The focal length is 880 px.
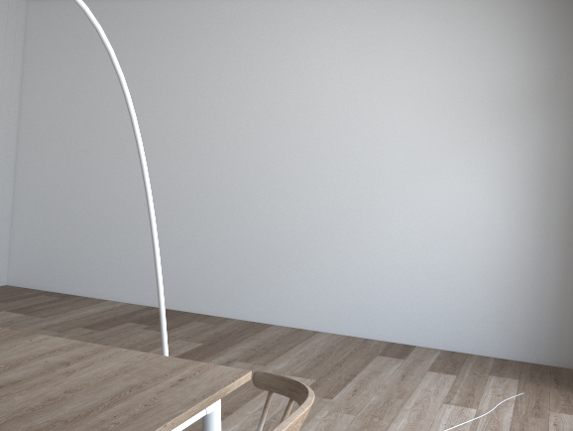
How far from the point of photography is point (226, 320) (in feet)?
25.4

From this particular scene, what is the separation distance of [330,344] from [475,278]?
4.14 feet

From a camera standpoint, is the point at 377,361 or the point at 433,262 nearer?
the point at 377,361

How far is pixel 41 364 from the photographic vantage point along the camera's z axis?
8.45 ft

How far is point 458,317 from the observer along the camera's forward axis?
24.0 ft

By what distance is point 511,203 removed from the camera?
717 cm

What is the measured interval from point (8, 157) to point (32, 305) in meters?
1.63

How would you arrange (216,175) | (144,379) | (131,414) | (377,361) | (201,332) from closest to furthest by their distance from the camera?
(131,414), (144,379), (377,361), (201,332), (216,175)

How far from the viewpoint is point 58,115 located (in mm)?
8291

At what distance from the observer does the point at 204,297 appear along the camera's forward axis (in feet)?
26.0

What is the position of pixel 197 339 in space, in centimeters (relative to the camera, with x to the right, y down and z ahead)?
(-69, 96, 683)

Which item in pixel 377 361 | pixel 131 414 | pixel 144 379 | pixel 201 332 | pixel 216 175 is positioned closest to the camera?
pixel 131 414

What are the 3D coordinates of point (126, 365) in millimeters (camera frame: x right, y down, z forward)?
(-488, 460, 2673)

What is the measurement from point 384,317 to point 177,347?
189 centimetres

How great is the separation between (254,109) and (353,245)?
57.6 inches

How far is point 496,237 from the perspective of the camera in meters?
7.21

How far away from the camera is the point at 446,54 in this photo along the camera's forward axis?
7.26 m

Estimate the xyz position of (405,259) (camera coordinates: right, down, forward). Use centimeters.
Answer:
(97, 36, 741)

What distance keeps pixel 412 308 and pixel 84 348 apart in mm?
4869

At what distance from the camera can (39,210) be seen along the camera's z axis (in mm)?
8385

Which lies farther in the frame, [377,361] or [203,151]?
[203,151]

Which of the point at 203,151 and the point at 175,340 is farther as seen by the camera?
the point at 203,151

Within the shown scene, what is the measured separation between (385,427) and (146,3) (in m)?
4.70
